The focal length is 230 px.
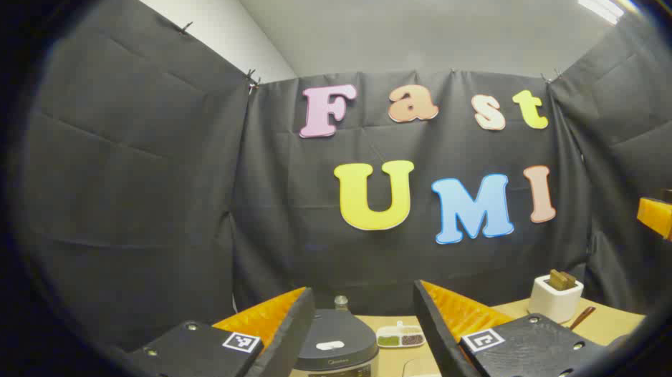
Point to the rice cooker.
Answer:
(334,353)

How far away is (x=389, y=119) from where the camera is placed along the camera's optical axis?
1106mm

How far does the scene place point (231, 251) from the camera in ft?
3.49

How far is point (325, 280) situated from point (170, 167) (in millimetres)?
902

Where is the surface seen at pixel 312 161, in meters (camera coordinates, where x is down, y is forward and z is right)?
(-0.154, 1.144, -0.123)

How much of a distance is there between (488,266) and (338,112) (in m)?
1.17

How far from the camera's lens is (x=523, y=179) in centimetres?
85.4

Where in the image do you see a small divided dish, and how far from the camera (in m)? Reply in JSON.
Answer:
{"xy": [400, 336], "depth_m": 0.625}

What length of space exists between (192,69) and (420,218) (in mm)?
1444

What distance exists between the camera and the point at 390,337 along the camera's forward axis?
629mm

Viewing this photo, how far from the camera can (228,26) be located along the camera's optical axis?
1599 millimetres

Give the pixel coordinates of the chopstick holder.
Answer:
[554, 297]

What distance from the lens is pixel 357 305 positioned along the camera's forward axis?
923 mm

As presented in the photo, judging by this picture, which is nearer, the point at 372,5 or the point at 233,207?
the point at 233,207

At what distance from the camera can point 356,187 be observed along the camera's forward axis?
1044 mm

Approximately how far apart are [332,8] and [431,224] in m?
2.68

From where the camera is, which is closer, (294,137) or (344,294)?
(344,294)

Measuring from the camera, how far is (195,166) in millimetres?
960

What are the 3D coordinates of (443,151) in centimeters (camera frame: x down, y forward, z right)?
(-19.7, 98.6, 51.0)
